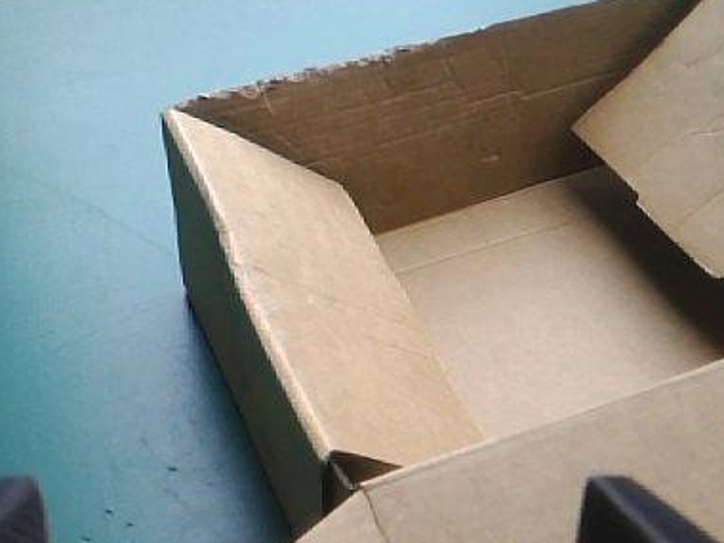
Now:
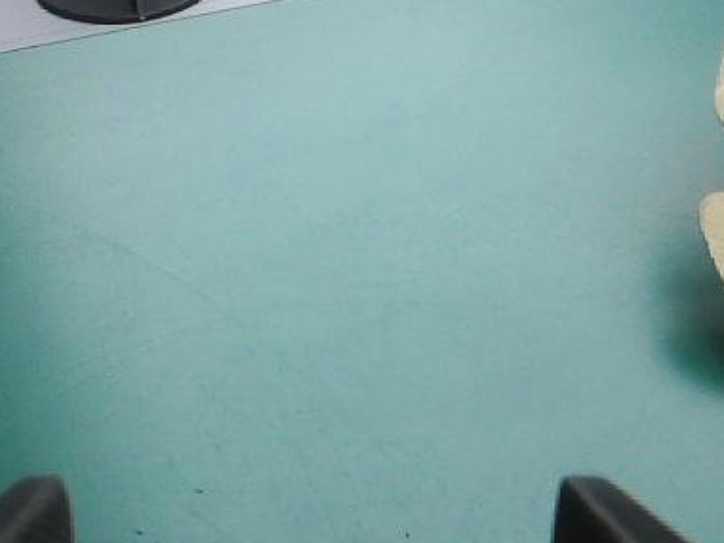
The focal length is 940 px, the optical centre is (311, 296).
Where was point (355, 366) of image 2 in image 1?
hidden
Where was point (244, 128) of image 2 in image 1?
[227, 85]
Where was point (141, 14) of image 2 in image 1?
out of view
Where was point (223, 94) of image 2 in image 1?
[205, 47]
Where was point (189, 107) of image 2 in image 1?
[169, 61]
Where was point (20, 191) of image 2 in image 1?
out of view
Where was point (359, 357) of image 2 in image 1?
hidden
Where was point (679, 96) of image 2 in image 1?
hidden
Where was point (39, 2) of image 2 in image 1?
out of view
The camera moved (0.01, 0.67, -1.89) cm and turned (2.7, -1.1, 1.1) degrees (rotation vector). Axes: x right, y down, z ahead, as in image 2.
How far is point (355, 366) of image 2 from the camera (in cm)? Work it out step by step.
In image 1: hidden, so can't triangulate
Depth by eye ~ 44.7 cm
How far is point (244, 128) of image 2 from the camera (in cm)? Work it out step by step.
In image 1: (227, 85)
Lens distortion: small
Without the rotation = (227, 85) rotated by (-2.7, 1.1, -1.1) degrees = (242, 133)
Disparity in y = 133 - 128 = 5 px, too small to triangulate
Depth by eye ~ 59.8 cm
